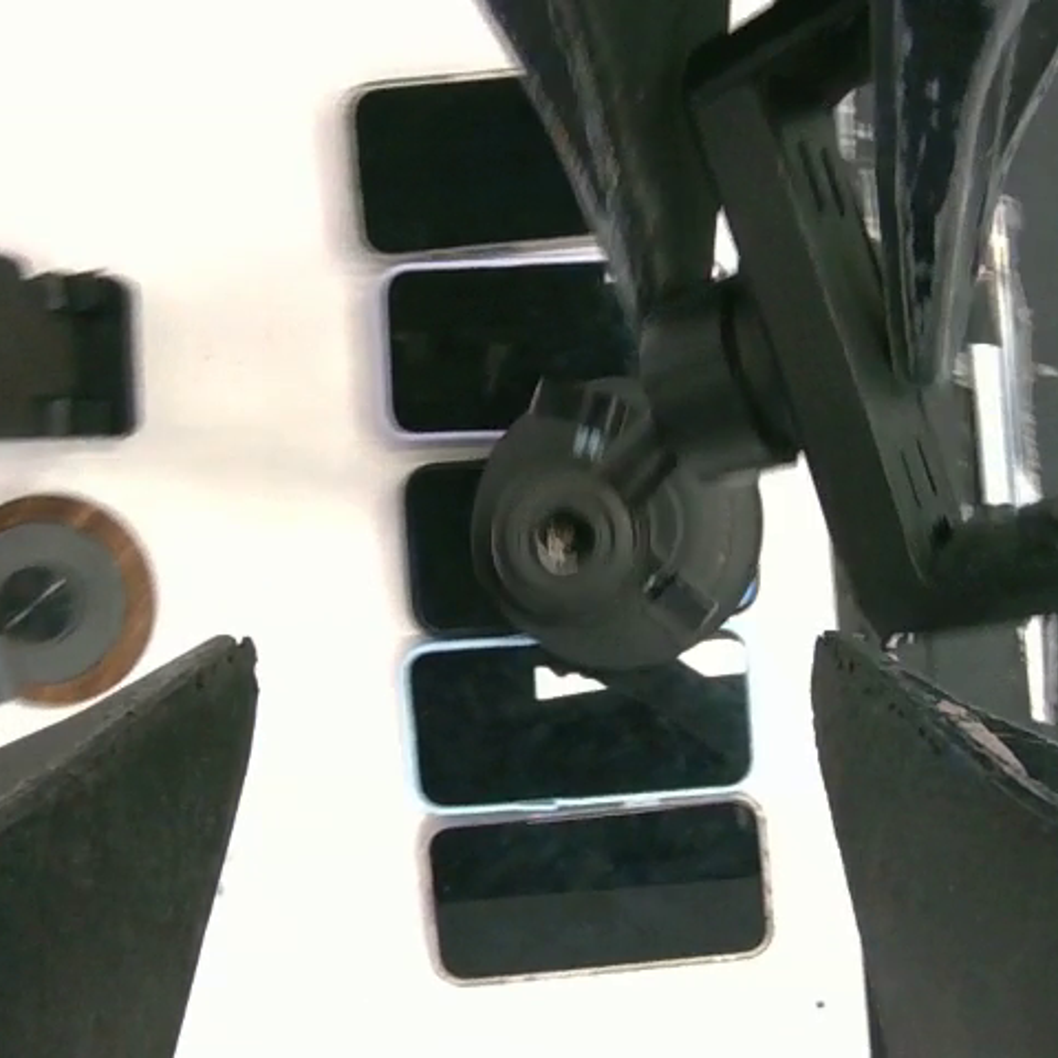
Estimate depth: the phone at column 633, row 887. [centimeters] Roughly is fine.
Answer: That's 41 cm.
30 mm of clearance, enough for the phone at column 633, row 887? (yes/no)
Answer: no
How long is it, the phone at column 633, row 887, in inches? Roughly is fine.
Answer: Around 6 in, longest side.
